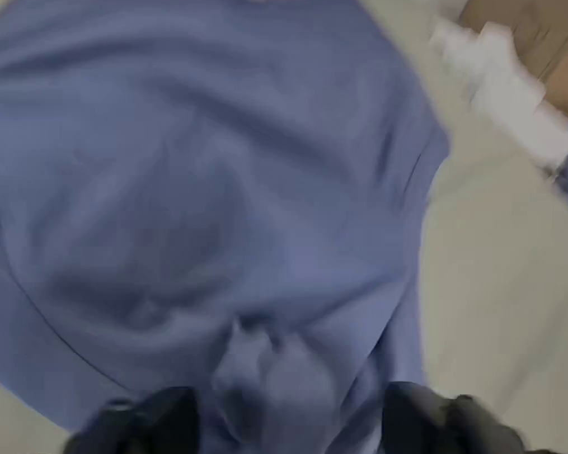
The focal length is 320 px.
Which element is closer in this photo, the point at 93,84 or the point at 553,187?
the point at 93,84

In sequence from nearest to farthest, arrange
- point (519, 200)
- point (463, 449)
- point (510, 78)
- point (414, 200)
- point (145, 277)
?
1. point (463, 449)
2. point (145, 277)
3. point (414, 200)
4. point (519, 200)
5. point (510, 78)

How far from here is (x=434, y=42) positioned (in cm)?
43.8

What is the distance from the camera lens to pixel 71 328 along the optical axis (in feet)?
0.517

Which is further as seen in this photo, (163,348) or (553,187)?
(553,187)

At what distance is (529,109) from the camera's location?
0.321 metres

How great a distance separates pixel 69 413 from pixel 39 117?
0.639 feet

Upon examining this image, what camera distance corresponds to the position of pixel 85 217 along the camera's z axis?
0.192 metres

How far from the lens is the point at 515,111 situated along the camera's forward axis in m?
0.318

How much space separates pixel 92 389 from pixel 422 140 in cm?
29.2

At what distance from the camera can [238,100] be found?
229 millimetres

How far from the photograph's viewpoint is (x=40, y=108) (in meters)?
0.181

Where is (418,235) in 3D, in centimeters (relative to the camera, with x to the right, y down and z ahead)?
(8.8, 0.5, 19.6)

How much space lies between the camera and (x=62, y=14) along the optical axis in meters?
0.262

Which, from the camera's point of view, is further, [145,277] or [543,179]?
[543,179]

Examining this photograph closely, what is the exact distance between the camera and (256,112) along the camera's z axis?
21.9cm

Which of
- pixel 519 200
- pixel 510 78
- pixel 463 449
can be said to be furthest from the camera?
pixel 510 78

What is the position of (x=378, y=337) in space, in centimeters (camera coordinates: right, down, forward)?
(5.9, 6.9, 18.5)

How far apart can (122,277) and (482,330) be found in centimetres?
23.3

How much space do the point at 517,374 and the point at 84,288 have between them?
0.954ft

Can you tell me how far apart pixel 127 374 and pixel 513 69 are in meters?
0.578

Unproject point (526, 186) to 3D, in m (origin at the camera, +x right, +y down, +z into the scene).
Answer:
(0.257, -0.048, 0.273)

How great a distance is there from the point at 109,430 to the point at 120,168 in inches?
7.37
